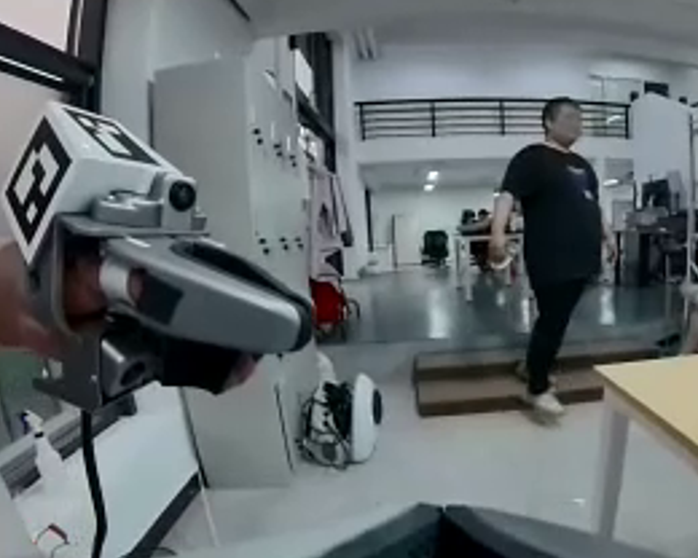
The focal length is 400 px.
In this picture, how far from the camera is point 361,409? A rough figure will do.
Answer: 188 centimeters
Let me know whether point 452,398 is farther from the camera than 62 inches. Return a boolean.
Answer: true
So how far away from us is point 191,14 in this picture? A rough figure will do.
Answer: 201 centimeters
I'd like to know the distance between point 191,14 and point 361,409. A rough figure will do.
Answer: 225 centimeters
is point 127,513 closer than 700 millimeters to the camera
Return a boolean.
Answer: false
